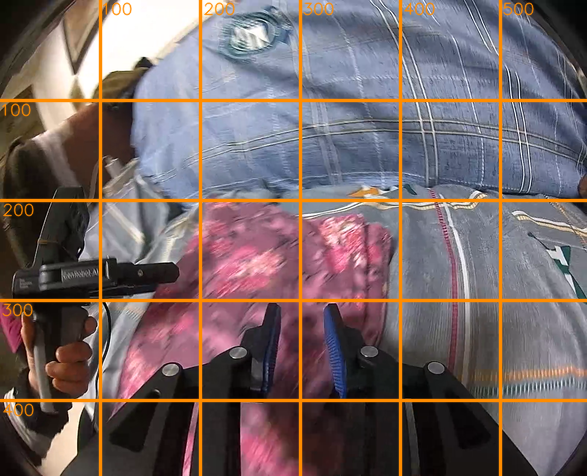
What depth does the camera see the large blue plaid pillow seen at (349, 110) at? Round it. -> 0.27 meters.
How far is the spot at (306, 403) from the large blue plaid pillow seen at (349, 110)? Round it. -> 0.34 meters.
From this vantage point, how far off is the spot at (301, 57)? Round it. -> 0.26 meters.
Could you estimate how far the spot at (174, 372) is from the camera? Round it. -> 0.06 meters.
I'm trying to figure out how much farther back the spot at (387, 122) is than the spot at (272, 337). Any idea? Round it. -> 0.16 meters.
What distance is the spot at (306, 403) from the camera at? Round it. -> 0.10 meters.
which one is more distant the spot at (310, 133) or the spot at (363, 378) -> The spot at (310, 133).
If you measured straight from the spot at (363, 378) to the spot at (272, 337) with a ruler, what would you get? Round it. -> 0.04 meters.
